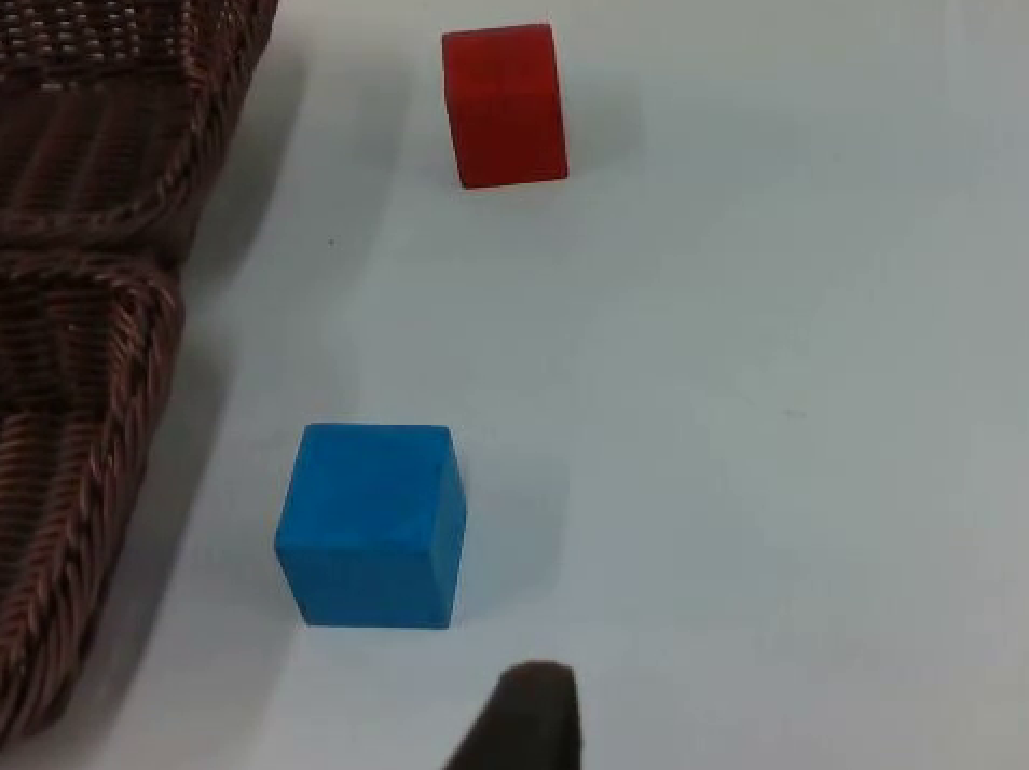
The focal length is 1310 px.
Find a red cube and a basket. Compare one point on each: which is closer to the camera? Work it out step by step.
Red cube: at (501, 70), depth ~ 55.9 cm
Basket: at (61, 339), depth ~ 47.6 cm
Comparison: 47.6 < 55.9
Closer to the camera: basket
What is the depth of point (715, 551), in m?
0.455
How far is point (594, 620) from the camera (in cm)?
43.9
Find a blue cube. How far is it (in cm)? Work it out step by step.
Position in the image: (372, 527)
Edge pixels: (369, 425), (369, 624)
Span in the image = 624 - 425 = 199 px
True span ~ 6.6 cm
Distance = focal length * true span / span in the image = 1310 * 6.6 / 199 = 43.4 cm
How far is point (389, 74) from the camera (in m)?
0.642
